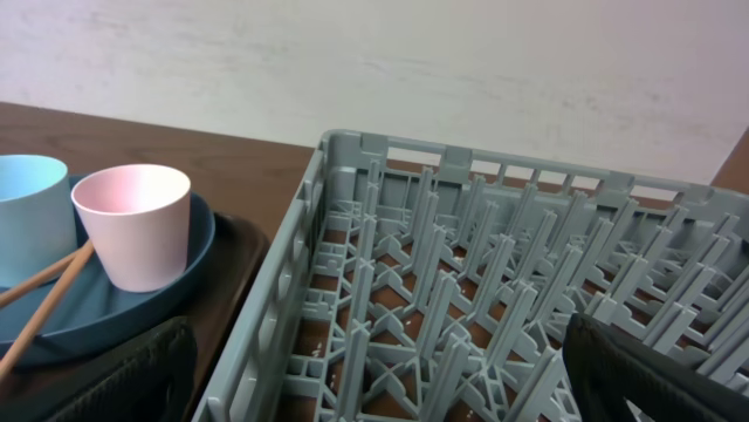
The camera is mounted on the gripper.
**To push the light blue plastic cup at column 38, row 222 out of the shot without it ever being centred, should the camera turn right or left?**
Right.

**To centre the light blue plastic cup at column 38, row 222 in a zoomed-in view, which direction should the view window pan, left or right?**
Left.

